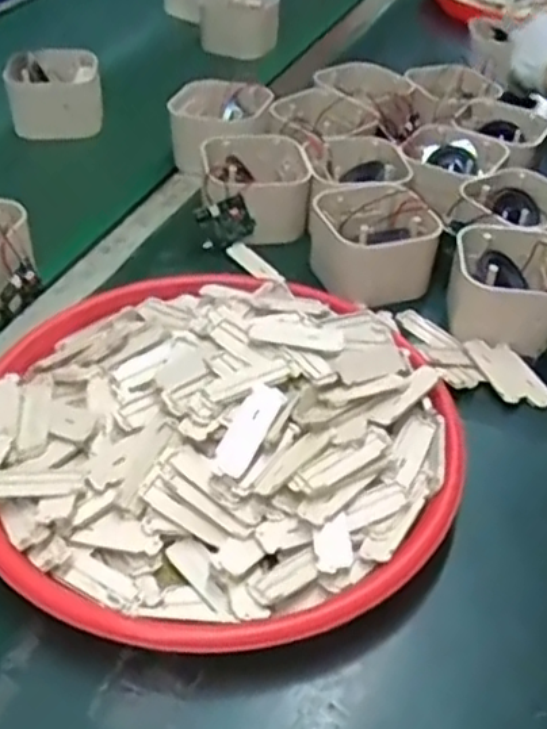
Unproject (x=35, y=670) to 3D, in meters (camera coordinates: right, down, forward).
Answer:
(-0.116, 0.150, 0.398)

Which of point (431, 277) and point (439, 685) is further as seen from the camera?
point (431, 277)

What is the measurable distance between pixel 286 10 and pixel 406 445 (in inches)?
43.97

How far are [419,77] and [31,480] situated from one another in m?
0.636

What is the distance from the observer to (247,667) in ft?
1.323

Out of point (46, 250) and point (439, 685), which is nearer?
point (439, 685)

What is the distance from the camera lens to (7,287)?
595 mm

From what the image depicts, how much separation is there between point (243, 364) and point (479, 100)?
1.527 feet

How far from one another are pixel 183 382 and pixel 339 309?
0.148m

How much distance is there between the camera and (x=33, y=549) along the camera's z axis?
42.4 cm

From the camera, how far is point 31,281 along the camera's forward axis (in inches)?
24.22

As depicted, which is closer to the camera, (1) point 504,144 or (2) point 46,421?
(2) point 46,421

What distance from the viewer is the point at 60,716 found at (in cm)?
38.3

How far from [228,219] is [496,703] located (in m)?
0.419

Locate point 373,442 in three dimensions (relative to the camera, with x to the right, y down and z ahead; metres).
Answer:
(0.057, 0.045, 0.457)

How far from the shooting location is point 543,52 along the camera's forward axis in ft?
3.027

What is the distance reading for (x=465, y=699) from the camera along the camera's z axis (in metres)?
0.391

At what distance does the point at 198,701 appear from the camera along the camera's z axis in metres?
0.388

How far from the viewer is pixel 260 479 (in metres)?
0.447

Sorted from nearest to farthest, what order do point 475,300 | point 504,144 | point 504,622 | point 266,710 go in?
point 266,710 < point 504,622 < point 475,300 < point 504,144

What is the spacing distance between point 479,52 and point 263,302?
0.524 m

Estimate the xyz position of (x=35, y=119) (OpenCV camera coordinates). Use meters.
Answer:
(-0.233, -0.240, 0.804)

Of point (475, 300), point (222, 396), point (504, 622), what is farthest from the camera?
point (475, 300)
